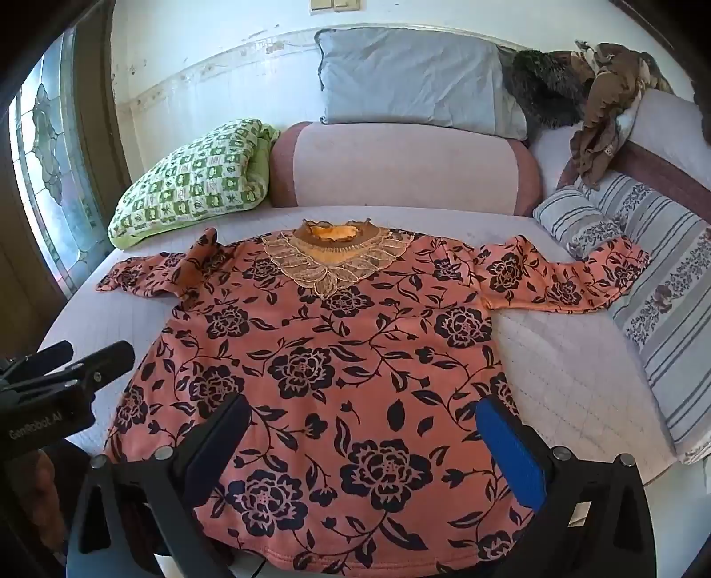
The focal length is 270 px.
pixel (195, 124) distance from lens (inches) = 34
depth at pixel (152, 134) (inches) = 34
pixel (471, 110) depth value (inches) = 26
real distance pixel (416, 142) to pixel (492, 102) (inches) = 13
